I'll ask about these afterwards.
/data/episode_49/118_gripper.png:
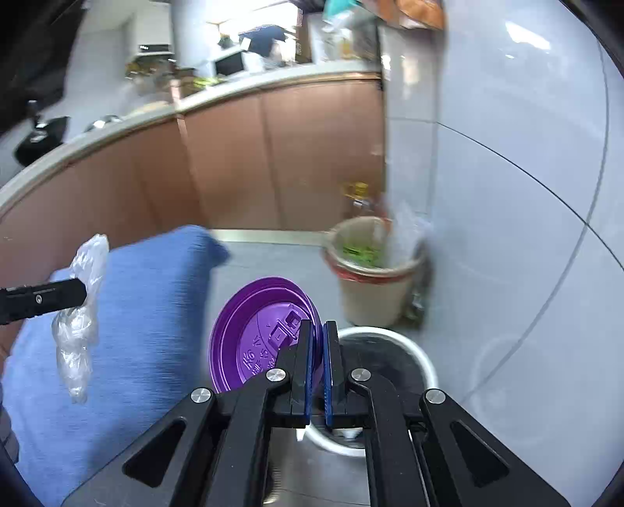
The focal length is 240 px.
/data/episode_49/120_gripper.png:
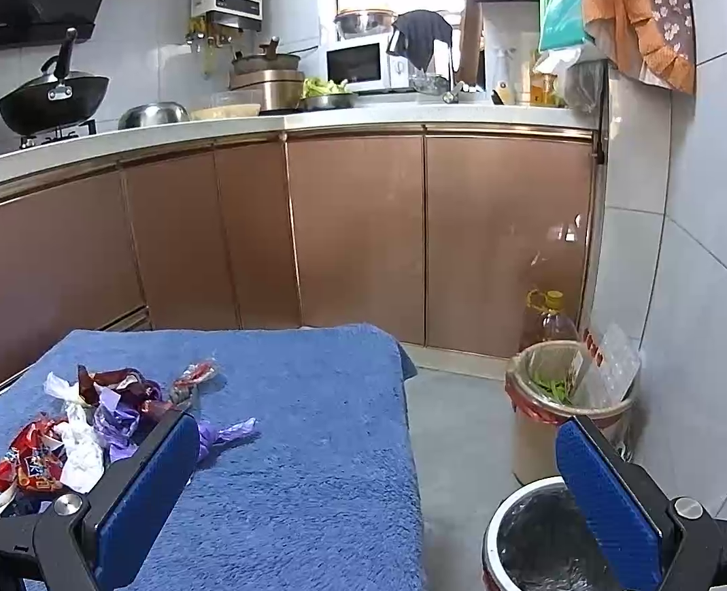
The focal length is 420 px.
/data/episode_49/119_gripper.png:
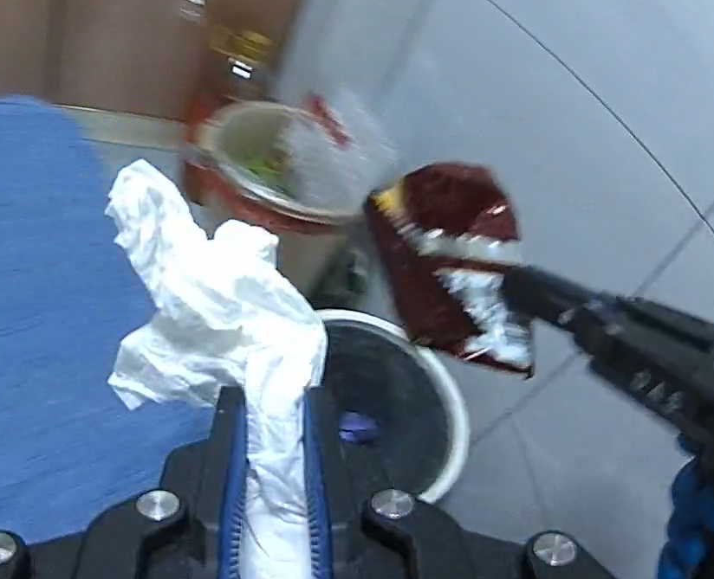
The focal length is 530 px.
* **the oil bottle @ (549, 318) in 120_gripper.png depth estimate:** 99.1 centimeters
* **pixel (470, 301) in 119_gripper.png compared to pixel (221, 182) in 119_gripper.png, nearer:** pixel (470, 301) in 119_gripper.png
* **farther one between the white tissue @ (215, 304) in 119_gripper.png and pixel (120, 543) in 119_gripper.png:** the white tissue @ (215, 304) in 119_gripper.png
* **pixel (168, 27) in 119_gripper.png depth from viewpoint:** 86.4 centimeters
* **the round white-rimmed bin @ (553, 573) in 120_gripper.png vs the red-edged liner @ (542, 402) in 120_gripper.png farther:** the red-edged liner
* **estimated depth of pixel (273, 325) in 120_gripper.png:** 133.2 centimeters
